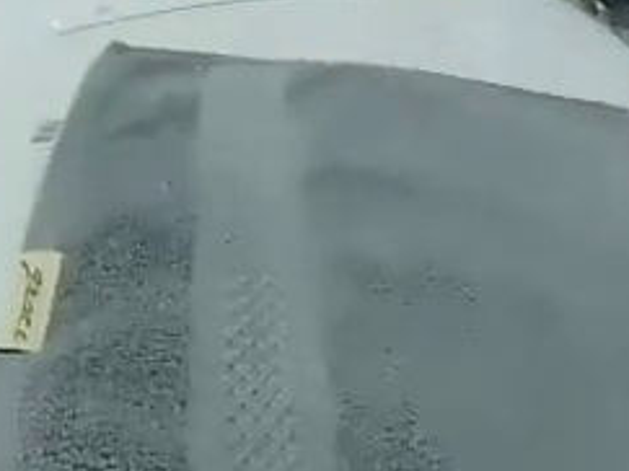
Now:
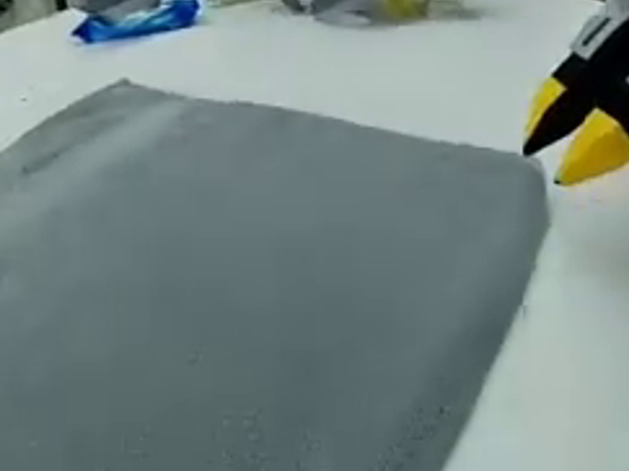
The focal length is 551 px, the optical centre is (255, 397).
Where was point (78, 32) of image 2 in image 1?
out of view
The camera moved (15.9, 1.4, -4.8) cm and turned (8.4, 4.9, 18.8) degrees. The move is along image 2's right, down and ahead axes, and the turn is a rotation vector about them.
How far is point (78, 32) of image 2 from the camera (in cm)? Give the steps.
In image 1: out of view, so can't triangulate
Depth by eye: about 61.6 cm
